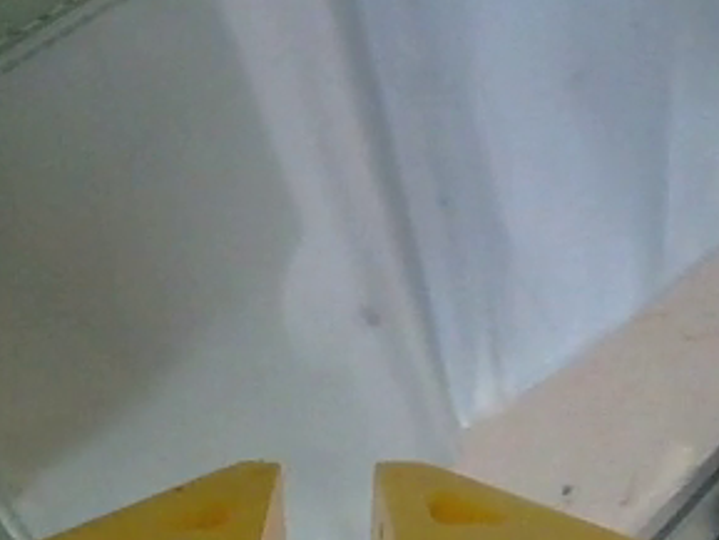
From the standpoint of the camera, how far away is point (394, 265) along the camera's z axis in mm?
145

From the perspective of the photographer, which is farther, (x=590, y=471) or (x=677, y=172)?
(x=590, y=471)

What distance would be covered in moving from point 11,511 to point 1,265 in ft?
0.105

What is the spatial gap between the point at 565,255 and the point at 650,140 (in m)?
0.023

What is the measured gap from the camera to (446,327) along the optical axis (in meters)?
0.159

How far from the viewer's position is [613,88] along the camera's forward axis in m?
0.149

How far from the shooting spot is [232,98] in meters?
0.113

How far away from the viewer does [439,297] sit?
0.507 ft

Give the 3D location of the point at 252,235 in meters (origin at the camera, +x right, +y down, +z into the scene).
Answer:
(-0.014, -0.005, 0.124)

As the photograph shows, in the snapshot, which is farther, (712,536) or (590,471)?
(712,536)

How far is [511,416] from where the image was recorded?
18.4 centimetres

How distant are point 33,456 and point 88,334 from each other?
0.016 m

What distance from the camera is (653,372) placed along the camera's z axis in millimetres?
217

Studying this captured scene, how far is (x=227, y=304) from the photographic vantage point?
126mm

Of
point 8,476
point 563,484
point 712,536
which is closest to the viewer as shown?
point 8,476

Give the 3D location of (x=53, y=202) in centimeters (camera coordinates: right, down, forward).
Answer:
(-3.3, -0.7, 10.3)

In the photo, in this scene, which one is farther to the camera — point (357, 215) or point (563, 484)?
point (563, 484)

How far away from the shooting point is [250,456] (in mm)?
140

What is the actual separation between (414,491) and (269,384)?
54 millimetres

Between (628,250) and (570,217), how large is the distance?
19mm

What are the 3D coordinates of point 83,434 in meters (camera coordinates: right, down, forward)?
(-0.033, 0.019, 0.118)

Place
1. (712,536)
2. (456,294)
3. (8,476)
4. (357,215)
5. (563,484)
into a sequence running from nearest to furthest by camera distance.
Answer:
(8,476) → (357,215) → (456,294) → (563,484) → (712,536)

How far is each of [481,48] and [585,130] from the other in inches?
1.08
